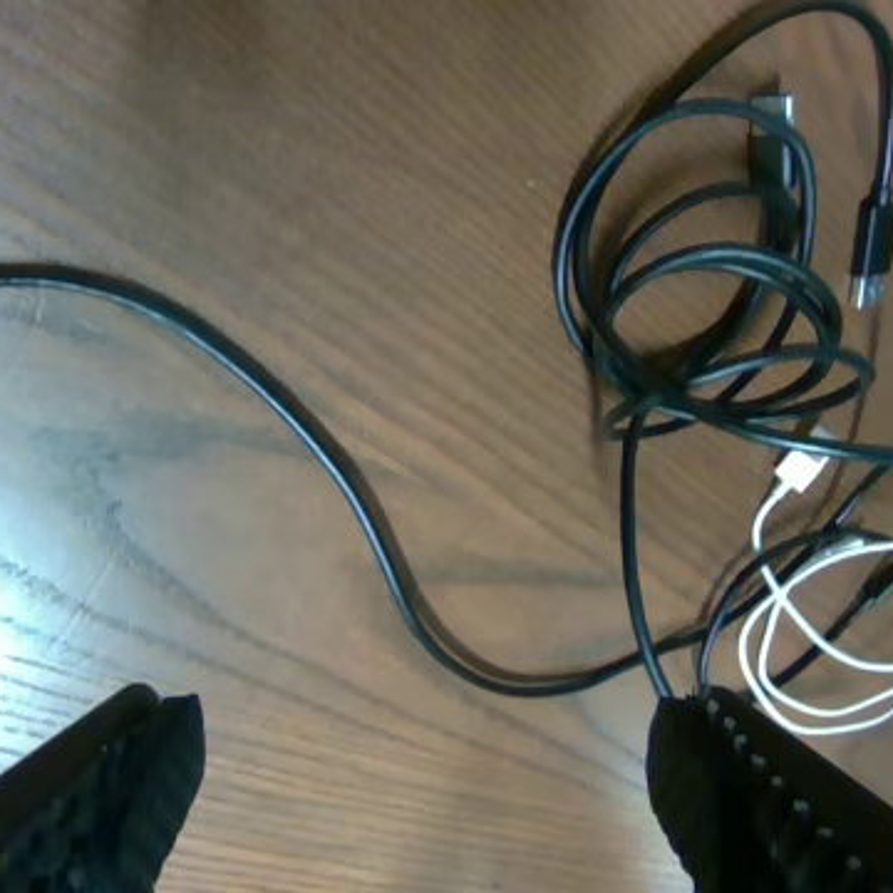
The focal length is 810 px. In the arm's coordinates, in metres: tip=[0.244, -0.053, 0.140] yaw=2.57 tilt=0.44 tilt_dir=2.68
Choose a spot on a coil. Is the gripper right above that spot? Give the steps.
Coil: at (720, 274)
Spot straight below the gripper: (190, 366)
Offset right in the image: about 0.184 m
Offset up in the image: about 0.014 m
Image right, in the arm's axes = (cos(yaw), sin(yaw)) = (cos(2.57), sin(2.57)) = (-0.841, 0.541)
Image up, in the arm's axes = (-sin(yaw), cos(yaw)) = (-0.541, -0.841)
Move = offset right * image right + offset up * image up = 0.184 * (-0.841, 0.541) + 0.014 * (-0.541, -0.841) = (-0.162, 0.088) m
Goal = tip + move = (0.244, -0.053) + (-0.162, 0.088) = (0.082, 0.035) m
Length of the move = sqrt((-0.162)^2 + 0.088^2) = 0.184 m
Lined up (within 0.02 m)? 0.184 >= 0.02, so no
